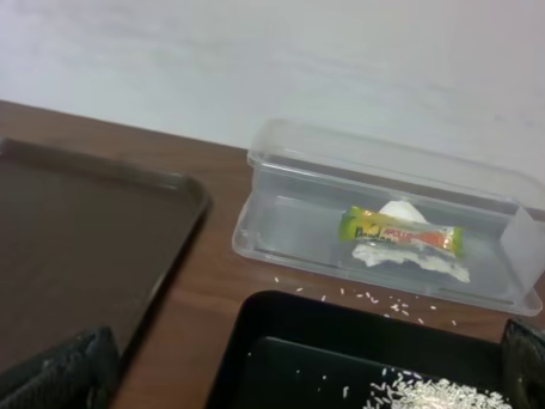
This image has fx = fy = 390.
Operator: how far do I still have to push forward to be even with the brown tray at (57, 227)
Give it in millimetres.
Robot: 256mm
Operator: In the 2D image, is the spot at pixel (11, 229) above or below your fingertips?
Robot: Above
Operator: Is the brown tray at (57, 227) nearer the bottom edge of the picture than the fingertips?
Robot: No
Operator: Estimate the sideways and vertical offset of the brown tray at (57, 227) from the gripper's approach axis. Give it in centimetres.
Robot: Left 23.3cm, down 9.4cm
